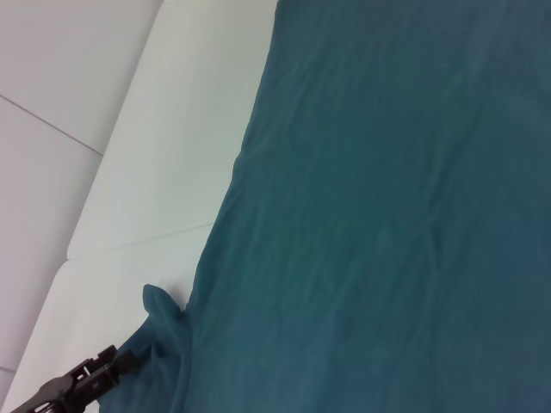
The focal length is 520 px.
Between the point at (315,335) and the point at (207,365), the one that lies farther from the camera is the point at (207,365).
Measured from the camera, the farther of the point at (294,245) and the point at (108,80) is the point at (108,80).
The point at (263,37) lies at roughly 69 centimeters from the camera.
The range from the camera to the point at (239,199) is 55 centimeters.
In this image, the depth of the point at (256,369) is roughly 43 centimeters.
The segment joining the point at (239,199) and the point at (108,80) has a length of 53 centimeters.
